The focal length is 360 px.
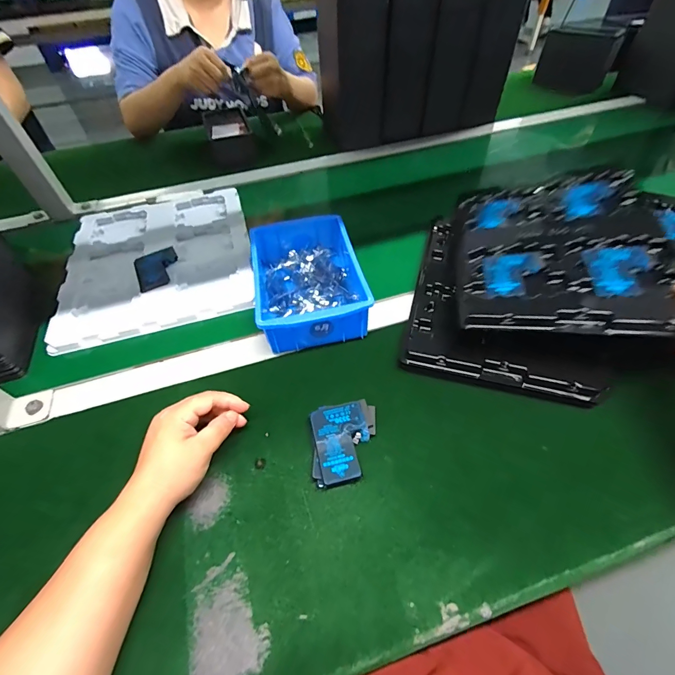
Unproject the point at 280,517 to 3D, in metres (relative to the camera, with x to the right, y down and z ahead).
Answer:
(-0.052, 0.162, 0.320)

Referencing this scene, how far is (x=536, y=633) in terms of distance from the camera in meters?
0.421

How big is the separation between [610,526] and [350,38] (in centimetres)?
81.7

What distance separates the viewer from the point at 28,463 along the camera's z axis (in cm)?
36.5

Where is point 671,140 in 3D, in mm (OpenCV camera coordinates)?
(947, -558, 1006)

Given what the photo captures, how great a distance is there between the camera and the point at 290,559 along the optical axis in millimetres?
298

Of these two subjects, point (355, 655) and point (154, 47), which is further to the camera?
point (154, 47)

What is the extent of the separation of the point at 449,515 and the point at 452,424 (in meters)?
0.088

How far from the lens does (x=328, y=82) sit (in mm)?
776

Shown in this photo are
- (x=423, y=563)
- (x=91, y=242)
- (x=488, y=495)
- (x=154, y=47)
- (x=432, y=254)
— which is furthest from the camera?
(x=154, y=47)

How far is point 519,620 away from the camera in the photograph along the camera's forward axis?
433 mm

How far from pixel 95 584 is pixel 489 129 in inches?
41.43

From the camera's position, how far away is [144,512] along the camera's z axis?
0.278 m

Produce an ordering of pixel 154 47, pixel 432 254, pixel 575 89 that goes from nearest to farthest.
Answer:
1. pixel 432 254
2. pixel 154 47
3. pixel 575 89

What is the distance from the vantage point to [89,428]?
1.264 ft

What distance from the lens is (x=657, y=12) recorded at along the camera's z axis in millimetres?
839

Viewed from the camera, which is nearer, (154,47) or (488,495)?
(488,495)

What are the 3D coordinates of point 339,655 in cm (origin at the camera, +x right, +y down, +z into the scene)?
(0.1, 23.1, 25.8)

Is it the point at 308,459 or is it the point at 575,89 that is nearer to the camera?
the point at 308,459

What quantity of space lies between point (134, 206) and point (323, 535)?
668 mm

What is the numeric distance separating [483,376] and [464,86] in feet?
2.342

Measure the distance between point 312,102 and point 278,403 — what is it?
33.56 inches

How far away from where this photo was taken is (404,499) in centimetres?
32.4
